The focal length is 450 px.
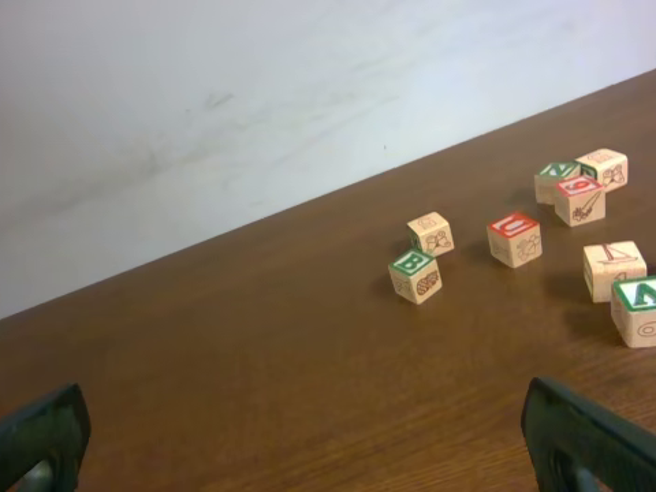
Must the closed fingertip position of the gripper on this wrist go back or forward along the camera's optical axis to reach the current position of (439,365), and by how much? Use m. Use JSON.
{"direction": "forward", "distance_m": 0.220}

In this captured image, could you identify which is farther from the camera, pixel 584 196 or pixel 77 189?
pixel 77 189

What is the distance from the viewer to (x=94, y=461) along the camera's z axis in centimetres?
34.0

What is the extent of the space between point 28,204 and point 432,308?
540 millimetres

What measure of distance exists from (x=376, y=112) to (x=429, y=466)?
45.1cm

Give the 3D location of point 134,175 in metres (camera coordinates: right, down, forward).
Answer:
(-0.257, -0.093, 0.576)

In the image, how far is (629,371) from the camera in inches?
10.54

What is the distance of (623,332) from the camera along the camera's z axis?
11.20 inches

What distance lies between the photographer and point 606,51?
60.2 cm

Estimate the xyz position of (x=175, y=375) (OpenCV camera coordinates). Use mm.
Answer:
(-139, 118, 399)

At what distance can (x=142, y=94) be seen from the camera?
1.750 feet

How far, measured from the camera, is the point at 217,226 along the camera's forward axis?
2.058 ft

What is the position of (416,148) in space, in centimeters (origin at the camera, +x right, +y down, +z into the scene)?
(12.2, -13.6, 62.2)

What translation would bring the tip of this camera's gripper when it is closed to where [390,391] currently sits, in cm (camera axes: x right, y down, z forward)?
(4.8, 6.7, 21.5)

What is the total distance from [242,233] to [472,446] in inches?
16.92

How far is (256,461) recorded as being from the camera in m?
0.29

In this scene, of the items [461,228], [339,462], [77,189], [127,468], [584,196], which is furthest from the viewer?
[77,189]

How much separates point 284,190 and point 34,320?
15.57 inches

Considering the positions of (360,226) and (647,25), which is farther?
(647,25)

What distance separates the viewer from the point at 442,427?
0.901 ft

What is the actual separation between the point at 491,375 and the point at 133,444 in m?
0.28

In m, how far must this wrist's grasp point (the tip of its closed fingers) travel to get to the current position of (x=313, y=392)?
0.25

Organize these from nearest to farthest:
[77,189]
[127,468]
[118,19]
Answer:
[127,468]
[118,19]
[77,189]

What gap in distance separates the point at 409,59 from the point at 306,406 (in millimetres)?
444

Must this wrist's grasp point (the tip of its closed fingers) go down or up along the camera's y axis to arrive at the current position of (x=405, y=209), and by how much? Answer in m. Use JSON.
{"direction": "up", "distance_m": 0.076}

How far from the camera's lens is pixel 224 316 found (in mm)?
456

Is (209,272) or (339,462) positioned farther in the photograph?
(209,272)
